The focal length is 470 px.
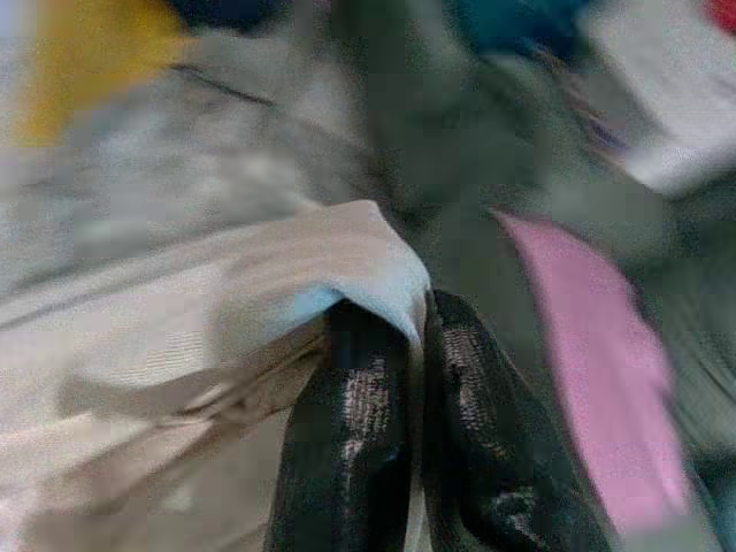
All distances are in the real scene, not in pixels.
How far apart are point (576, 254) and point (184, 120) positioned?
82.5cm

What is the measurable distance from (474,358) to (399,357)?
0.011 meters

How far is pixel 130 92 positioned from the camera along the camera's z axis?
90.9cm

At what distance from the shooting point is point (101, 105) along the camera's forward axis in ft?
2.867

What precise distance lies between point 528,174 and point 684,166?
0.334 metres

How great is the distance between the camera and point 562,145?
912 millimetres

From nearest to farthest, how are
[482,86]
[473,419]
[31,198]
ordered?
[473,419] → [31,198] → [482,86]

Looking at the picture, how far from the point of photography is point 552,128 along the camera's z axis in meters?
0.943

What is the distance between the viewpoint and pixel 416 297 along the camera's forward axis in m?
0.080

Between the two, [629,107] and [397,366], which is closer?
[397,366]

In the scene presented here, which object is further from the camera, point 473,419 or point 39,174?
point 39,174

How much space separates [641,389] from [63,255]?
1049mm

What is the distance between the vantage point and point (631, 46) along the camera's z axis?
94.4 cm

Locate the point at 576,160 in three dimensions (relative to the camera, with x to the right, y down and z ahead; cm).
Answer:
(39.3, -22.1, 88.5)

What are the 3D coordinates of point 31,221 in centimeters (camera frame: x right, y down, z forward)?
(-56.9, -9.1, 77.3)

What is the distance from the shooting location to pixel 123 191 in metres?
0.837

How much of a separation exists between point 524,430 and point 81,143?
980 mm

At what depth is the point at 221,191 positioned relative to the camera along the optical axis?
0.930 meters

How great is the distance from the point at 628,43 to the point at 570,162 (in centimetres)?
30.3

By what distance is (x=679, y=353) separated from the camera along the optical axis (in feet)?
3.325

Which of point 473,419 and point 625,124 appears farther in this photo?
point 625,124

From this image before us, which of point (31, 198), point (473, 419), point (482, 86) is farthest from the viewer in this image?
point (482, 86)

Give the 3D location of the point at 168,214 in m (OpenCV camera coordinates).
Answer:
(-0.376, -0.113, 0.858)
